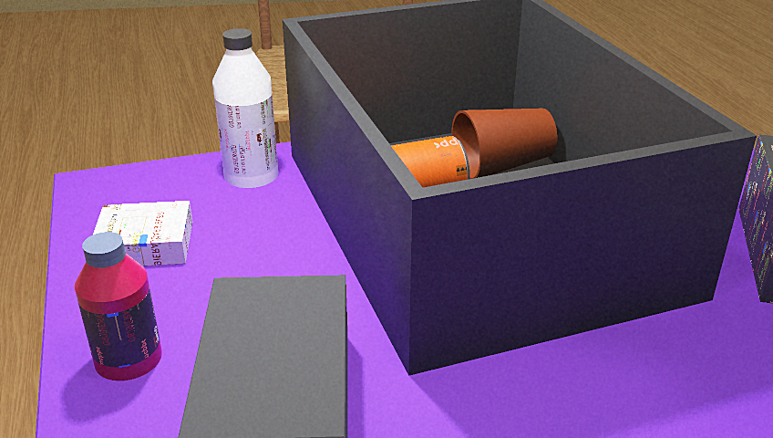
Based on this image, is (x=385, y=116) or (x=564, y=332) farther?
(x=385, y=116)

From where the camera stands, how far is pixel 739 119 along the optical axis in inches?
114.66

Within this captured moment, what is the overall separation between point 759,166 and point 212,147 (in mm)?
2139

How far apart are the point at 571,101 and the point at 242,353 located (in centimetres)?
49.5

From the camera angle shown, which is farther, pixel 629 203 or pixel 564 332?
pixel 564 332

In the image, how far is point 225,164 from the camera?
938mm

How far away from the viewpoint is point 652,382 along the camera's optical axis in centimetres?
68.0

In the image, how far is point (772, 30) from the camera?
365.5 cm

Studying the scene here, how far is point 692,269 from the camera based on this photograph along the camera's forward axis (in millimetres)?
738

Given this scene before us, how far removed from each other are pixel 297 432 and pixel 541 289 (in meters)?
0.248

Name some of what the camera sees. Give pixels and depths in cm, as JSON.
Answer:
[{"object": "bottle", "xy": [244, 114], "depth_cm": 89.2}]

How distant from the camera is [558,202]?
2.110ft

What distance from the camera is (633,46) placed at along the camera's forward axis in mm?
3501

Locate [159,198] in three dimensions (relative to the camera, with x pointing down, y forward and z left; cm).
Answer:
(-2.3, 92.2, 25.1)

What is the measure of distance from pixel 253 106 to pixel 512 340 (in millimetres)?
381

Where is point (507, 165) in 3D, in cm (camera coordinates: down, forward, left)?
(-5.9, 92.7, -13.4)

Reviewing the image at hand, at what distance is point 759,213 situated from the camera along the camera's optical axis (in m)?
0.809

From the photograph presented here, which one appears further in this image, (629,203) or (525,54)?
(525,54)
